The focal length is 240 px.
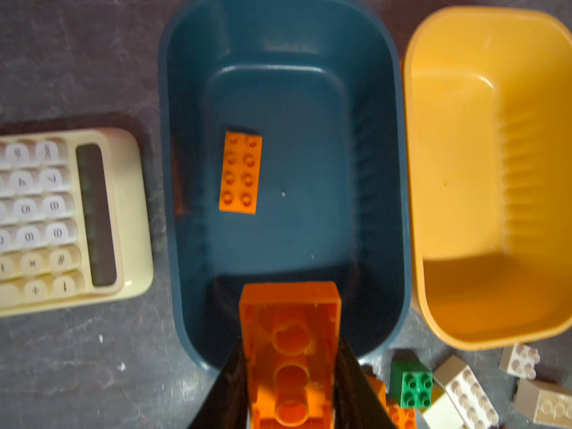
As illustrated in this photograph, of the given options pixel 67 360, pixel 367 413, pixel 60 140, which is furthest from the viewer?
pixel 67 360

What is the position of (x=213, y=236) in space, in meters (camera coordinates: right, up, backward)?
(-0.063, -0.018, -0.213)

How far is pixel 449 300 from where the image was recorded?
0.24 meters

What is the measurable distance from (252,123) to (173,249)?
0.12 metres

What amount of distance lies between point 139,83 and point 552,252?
1.310 feet

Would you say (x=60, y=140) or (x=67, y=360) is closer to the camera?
(x=60, y=140)

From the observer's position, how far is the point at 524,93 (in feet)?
0.75

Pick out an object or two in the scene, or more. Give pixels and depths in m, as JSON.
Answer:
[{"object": "cream keypad calculator", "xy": [50, 222], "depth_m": 0.181}]

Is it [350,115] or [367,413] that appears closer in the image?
[367,413]

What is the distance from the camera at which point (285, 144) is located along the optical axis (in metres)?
0.22

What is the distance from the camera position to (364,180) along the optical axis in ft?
0.71

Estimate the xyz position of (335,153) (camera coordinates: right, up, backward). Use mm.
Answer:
(47, 55, -228)

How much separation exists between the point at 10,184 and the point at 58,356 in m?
0.14

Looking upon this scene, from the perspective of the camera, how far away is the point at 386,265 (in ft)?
0.63

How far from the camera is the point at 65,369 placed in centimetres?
20.5

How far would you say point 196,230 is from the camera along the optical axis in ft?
0.62

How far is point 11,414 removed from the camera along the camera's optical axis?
200mm

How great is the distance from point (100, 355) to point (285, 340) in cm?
22.0
